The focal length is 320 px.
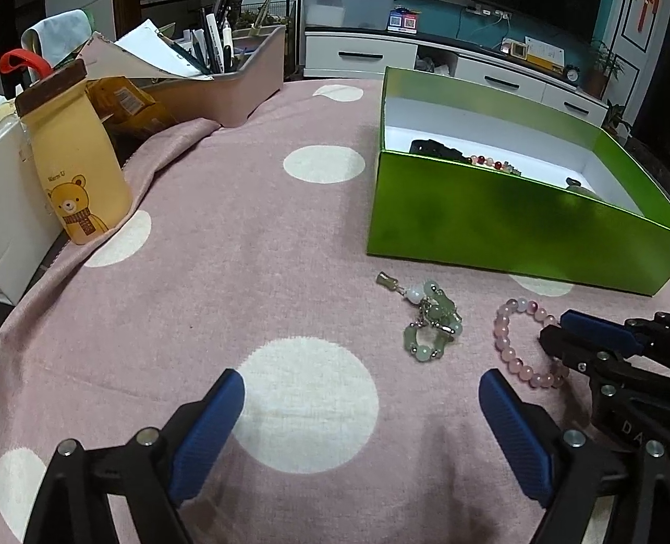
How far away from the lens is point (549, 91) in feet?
4.656

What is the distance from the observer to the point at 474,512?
102 mm

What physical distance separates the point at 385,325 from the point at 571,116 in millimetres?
333

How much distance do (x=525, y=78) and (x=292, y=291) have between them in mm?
2030

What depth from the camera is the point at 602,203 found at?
13.5 centimetres

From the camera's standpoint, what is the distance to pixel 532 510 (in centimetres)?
9.8

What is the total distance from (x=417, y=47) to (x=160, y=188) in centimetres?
180.0

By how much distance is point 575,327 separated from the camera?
149 millimetres

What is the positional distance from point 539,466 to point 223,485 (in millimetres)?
122

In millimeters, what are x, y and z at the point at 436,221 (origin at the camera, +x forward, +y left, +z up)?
(171, -56, 29)

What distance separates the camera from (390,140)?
11.96 inches

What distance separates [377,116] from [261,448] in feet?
1.175

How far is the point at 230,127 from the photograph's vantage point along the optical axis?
32.9 cm

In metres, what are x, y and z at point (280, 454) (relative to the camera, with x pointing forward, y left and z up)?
(0.123, 0.025, -0.079)

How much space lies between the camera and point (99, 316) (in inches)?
6.39

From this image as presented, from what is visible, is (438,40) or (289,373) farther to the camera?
(438,40)

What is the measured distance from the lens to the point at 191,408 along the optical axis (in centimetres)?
8.6

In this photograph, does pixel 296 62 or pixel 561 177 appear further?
pixel 296 62

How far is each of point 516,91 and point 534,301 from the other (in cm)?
195.6

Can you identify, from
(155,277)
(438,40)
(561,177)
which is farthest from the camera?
(438,40)

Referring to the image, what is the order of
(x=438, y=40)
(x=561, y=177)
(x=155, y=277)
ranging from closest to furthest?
(x=155, y=277) → (x=561, y=177) → (x=438, y=40)

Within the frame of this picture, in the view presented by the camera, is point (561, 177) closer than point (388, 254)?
No

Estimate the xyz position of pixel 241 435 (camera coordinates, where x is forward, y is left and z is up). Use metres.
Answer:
(0.127, 0.043, -0.073)
